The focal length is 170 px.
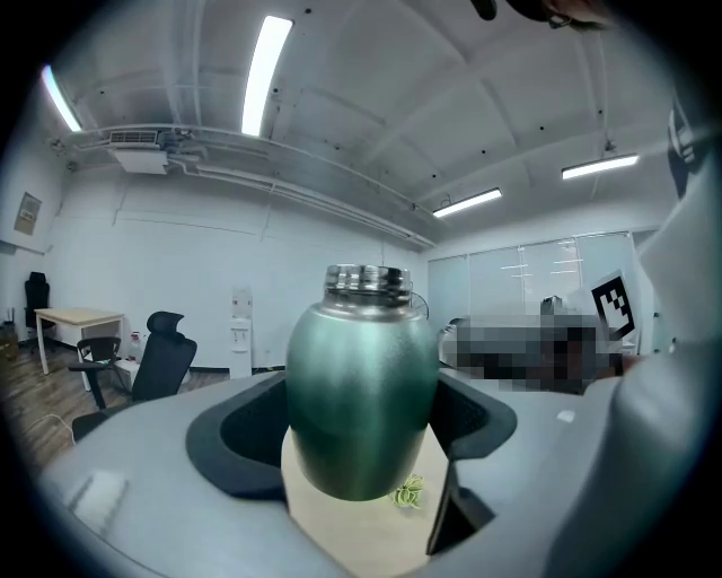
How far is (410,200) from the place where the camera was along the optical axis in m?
2.680

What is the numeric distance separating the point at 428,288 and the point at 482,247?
5.369 ft

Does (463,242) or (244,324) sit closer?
(244,324)

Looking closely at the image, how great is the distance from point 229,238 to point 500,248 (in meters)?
4.767

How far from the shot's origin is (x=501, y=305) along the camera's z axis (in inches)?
107.60

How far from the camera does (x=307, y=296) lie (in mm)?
2702

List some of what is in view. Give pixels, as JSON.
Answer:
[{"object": "green bottle", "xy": [361, 395]}]

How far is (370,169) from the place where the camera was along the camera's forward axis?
2917 mm

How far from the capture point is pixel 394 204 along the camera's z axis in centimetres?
363.8

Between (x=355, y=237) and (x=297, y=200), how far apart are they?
4.381 ft

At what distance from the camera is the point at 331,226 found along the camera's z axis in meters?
2.981

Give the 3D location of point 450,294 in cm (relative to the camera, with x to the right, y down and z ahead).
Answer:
(210.3, 14.5, 369.8)

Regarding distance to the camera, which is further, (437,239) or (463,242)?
(437,239)

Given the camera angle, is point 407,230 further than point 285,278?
Yes

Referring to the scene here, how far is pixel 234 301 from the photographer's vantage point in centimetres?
198.6

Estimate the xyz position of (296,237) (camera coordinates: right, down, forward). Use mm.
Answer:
(-1047, -819, 2615)

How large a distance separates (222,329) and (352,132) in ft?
11.318

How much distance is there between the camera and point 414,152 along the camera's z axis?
239.1 cm
